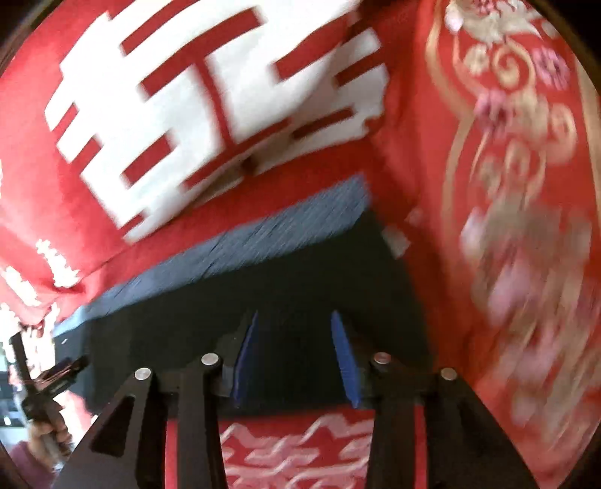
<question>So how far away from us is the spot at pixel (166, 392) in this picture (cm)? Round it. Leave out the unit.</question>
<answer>6</answer>
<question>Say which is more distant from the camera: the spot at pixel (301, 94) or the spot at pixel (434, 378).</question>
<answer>spot at pixel (301, 94)</answer>
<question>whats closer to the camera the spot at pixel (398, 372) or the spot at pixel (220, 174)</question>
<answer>spot at pixel (398, 372)</answer>
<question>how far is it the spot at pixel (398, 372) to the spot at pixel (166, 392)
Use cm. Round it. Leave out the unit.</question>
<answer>8</answer>
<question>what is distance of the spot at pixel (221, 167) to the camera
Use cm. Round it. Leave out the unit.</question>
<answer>22</answer>
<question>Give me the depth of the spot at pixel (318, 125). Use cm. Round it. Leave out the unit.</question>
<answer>22</answer>
